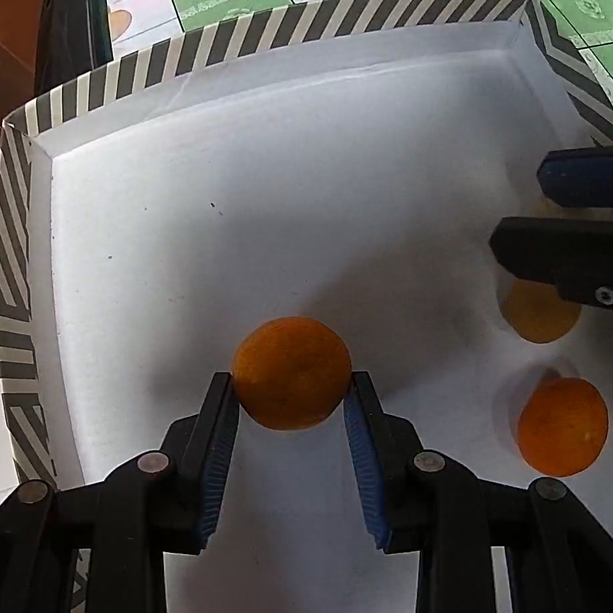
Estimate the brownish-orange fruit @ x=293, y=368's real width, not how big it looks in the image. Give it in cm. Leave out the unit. 3.2
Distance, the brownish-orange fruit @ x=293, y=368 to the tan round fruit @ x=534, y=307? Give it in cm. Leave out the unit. 7.5
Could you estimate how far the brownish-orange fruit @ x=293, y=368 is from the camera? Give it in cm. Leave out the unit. 10.4
